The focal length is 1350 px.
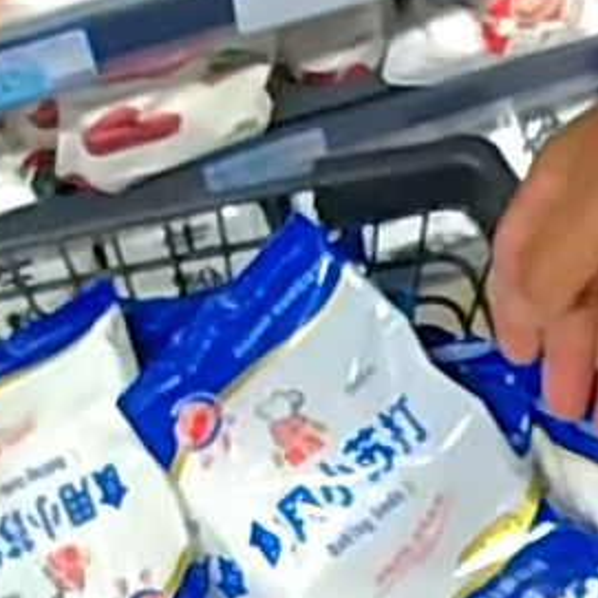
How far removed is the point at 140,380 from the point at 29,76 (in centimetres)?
16.8

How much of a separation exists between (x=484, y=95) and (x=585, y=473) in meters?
0.45

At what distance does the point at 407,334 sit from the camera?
554 millimetres

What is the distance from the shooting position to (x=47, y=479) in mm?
618

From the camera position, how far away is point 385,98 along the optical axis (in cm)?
89.8

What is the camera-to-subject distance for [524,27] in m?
0.85

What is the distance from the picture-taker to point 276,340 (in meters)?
0.56

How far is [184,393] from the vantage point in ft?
1.92

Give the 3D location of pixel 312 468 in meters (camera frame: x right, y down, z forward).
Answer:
(0.005, 0.071, 0.560)

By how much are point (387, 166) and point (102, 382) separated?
6.35 inches

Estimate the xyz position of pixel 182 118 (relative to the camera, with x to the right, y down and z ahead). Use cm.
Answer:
(-7.1, -10.9, 81.2)

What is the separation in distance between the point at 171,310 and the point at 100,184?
207 millimetres

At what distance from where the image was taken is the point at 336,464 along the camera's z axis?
0.56m

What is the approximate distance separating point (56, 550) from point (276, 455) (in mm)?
128

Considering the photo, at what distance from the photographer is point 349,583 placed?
0.55m

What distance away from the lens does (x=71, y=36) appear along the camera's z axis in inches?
25.72

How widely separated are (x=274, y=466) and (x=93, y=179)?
325 millimetres

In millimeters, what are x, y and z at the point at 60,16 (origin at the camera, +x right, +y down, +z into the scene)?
(-113, -133, 637)
